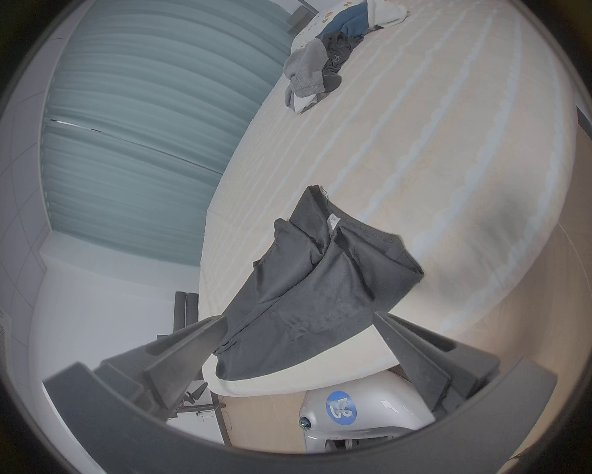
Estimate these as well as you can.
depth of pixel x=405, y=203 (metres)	0.152
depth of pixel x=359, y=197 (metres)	0.203
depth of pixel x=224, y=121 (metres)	1.184
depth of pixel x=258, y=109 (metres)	1.205
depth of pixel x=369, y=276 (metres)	0.153
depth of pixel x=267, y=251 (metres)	0.335
